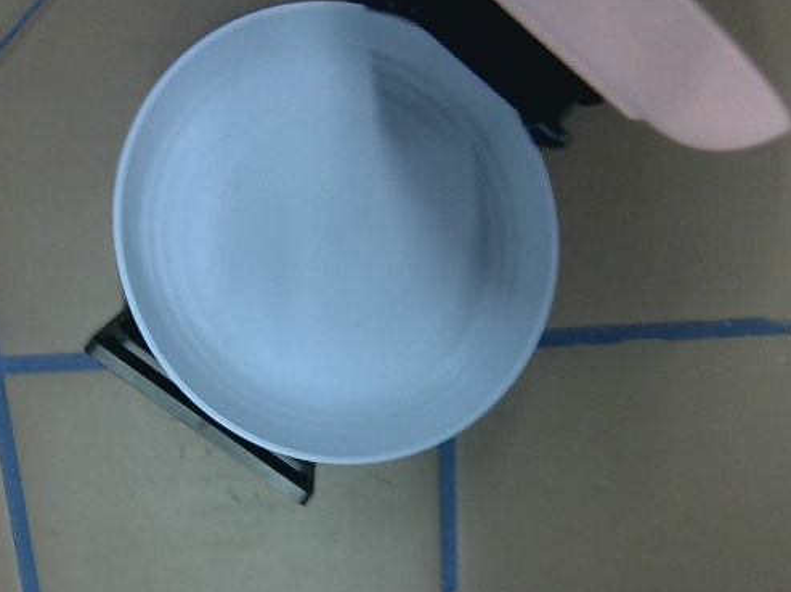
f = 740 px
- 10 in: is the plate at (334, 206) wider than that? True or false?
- False
